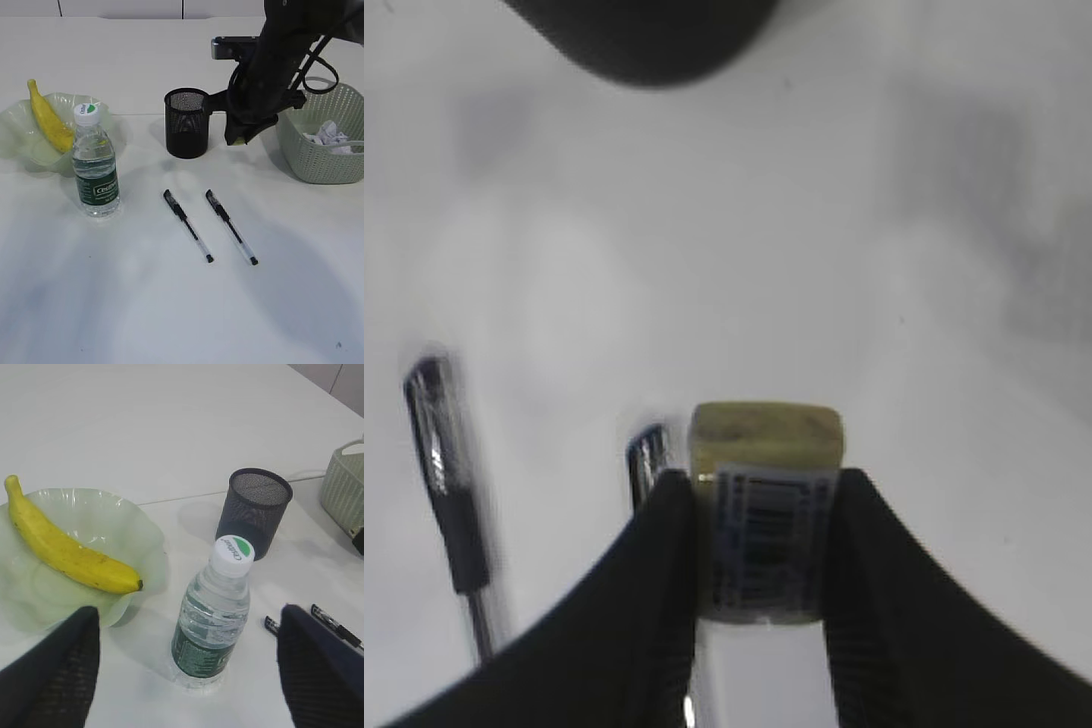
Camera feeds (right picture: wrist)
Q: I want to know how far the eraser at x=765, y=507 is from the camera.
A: 10 centimeters
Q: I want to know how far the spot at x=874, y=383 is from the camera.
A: 21 centimeters
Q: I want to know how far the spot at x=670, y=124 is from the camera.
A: 21 centimeters
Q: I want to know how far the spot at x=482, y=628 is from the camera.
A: 24 centimeters
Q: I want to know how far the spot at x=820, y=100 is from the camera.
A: 20 centimeters
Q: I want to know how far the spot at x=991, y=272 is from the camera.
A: 20 centimeters
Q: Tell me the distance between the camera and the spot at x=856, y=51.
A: 20 centimeters
